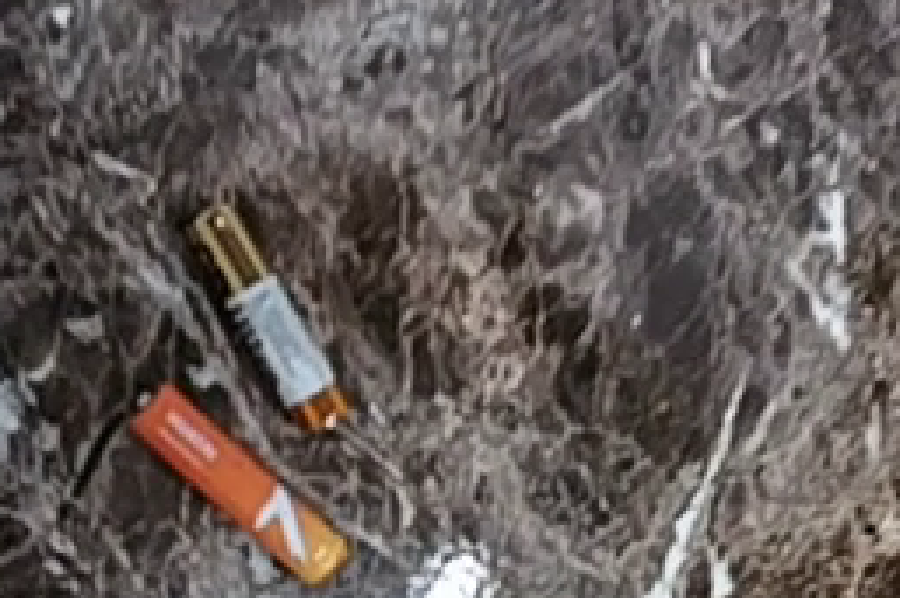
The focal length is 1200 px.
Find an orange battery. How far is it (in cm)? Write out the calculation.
Location: (173, 428)
Edge pixels: (149, 406), (339, 571)
Size in the image = √((339 − 149)² + (571 − 406)²) = 252 px
Actual size ≈ 4.3 cm
Distance = focal length × actual size / size in the image = 1200 × 4.3 / 252 = 20.5 cm
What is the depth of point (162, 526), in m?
0.20
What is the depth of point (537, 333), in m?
0.24
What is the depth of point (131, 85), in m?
0.22
